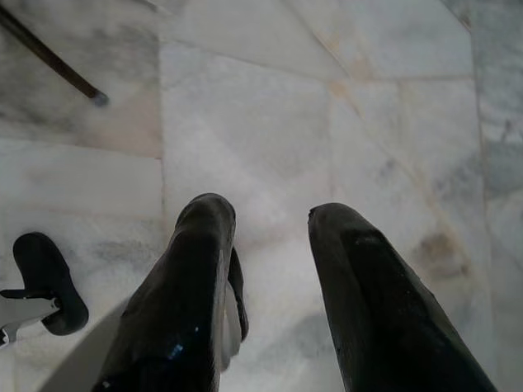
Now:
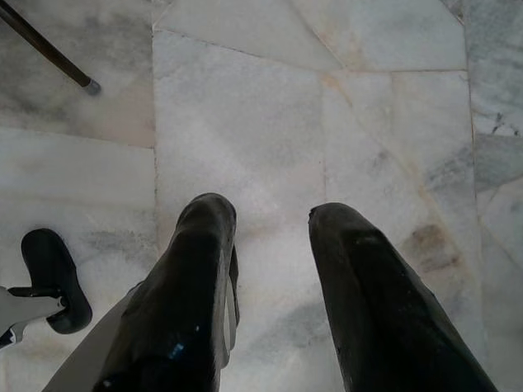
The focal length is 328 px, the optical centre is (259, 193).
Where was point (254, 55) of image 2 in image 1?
[260, 65]
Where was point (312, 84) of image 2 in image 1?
[318, 93]
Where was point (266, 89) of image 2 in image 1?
[272, 99]
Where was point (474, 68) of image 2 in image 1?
[482, 75]
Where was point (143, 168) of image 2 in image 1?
[150, 179]
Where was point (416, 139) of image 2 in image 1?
[424, 147]
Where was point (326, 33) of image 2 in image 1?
[332, 42]
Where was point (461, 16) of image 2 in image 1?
[468, 22]
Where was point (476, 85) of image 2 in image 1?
[484, 93]
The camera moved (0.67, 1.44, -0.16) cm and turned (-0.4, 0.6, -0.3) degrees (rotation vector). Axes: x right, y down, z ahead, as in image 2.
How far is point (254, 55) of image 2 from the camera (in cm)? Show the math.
Match in image 1: (260, 65)
Lens distortion: small
Without the rotation = (260, 65) rotated by (0.4, -0.6, 0.3) degrees = (257, 62)
Disparity in y = 62 - 55 = 7 px, too small to triangulate
Estimated depth ≈ 61.2 cm
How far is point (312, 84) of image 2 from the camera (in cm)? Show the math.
Match in image 1: (318, 93)
Lens distortion: small
Without the rotation = (318, 93) rotated by (0.4, -0.6, 0.3) degrees = (315, 91)
Disparity in y = 91 - 84 = 7 px, too small to triangulate
Estimated depth ≈ 61.7 cm
